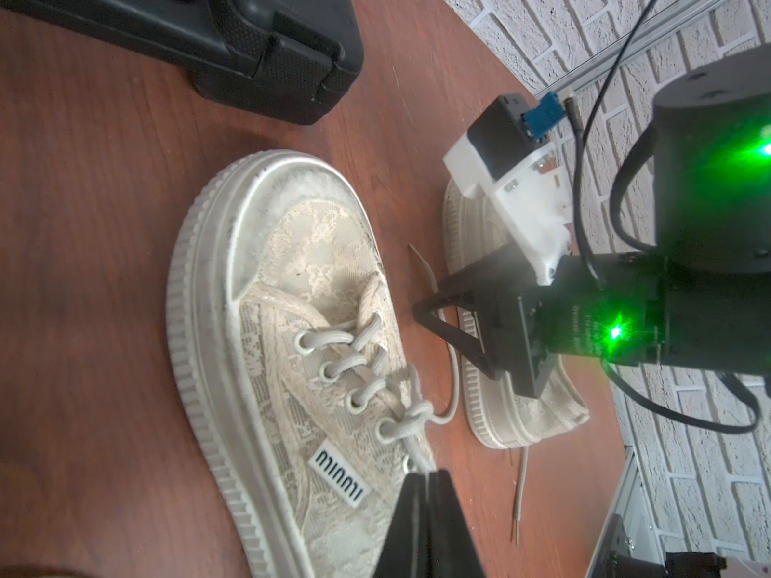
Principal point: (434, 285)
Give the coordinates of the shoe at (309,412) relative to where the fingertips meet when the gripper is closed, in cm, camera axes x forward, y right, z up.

[2.9, -4.6, 1.0]

